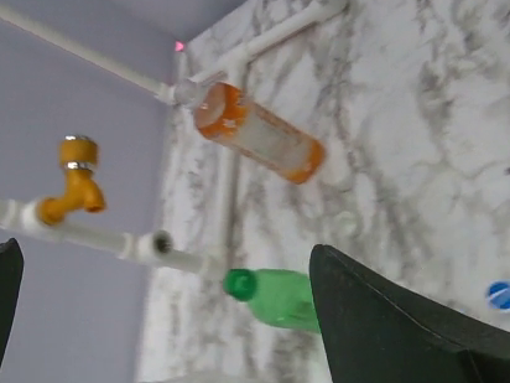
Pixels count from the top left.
[request] Between the orange bottle @ (x=228, y=118) and the green bottle @ (x=277, y=295), which object is the closer one to the gripper's fingertips?
[reply] The green bottle
[request] To bring the orange bottle @ (x=228, y=118) to the orange fitting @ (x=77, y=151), is the motion to the right or to the left in the image?
[reply] Left
[request] right or left: where does the cap @ (x=239, y=281) have to go to get to the orange fitting?
[reply] Left
[request] On screen, is the orange fitting positioned down or up compared with the green bottle @ (x=277, y=295)?
[reply] Up
[request] Against the cap @ (x=239, y=281), is the orange fitting down or up in the picture?
[reply] Up
